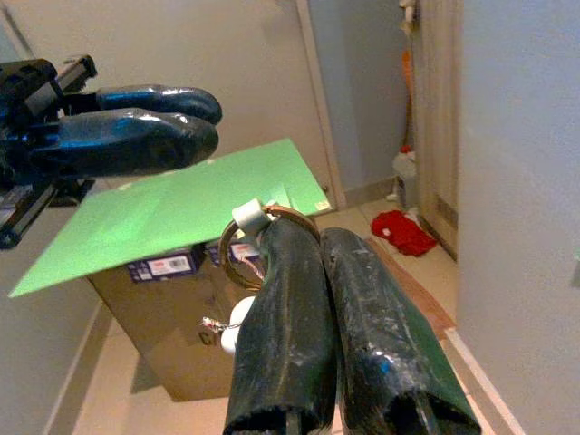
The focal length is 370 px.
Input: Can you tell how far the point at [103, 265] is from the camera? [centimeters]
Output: 71.1 cm
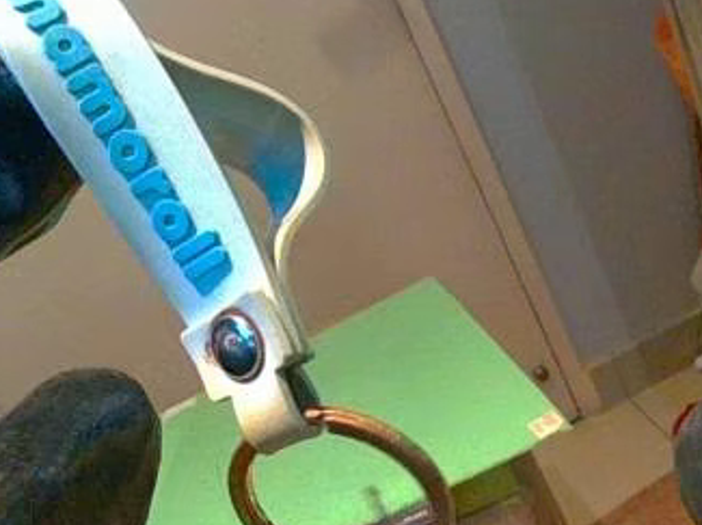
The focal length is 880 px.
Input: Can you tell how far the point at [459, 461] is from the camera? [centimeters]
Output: 67.7 cm
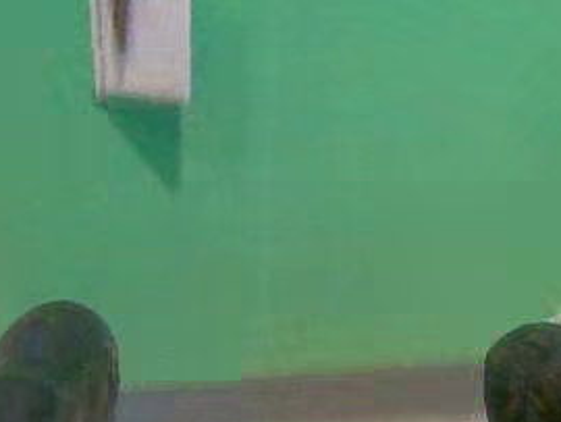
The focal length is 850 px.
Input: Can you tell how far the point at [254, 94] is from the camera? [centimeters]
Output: 43.4 cm
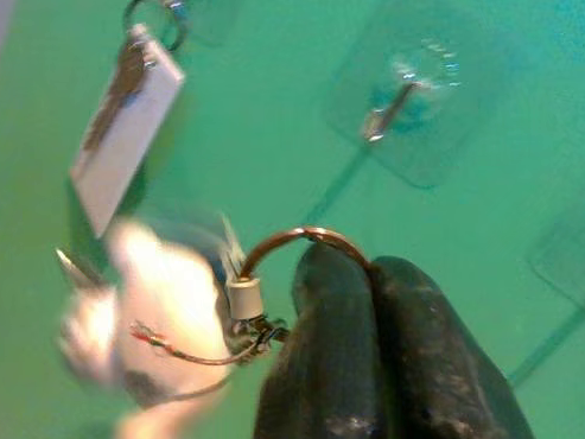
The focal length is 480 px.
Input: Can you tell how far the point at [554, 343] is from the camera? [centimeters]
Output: 18.5 cm
